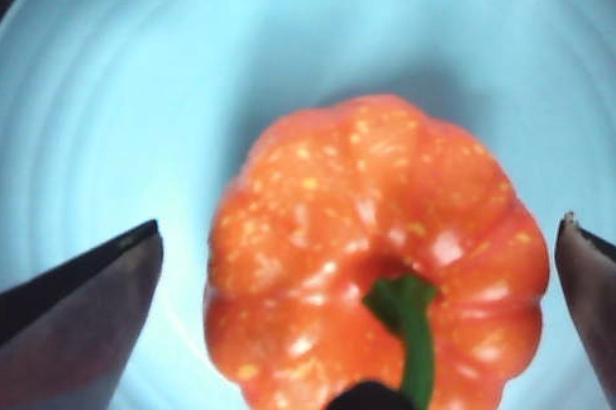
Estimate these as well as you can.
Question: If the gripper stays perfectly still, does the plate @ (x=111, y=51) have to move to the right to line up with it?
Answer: Yep.

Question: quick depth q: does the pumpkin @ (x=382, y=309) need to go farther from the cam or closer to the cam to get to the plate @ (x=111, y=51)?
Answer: Farther.

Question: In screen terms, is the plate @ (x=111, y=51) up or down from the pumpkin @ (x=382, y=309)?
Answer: Up.

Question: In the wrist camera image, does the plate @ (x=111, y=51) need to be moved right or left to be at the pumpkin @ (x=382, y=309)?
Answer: Right.

